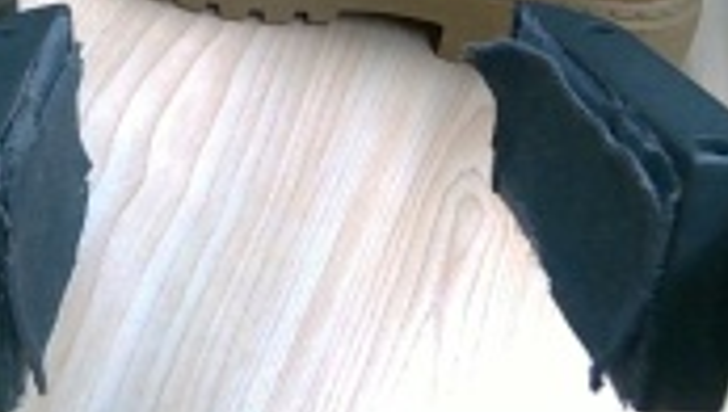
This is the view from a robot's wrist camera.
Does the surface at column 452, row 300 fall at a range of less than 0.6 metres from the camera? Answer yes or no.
yes
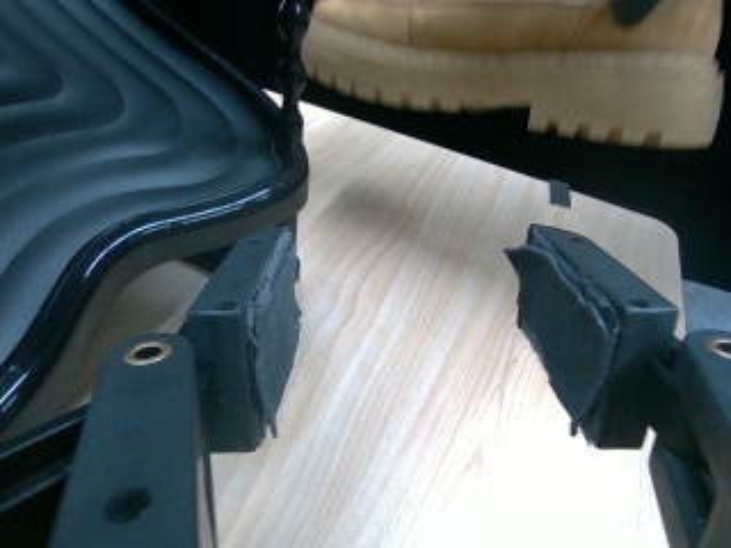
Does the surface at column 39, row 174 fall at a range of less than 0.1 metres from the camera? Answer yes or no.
no
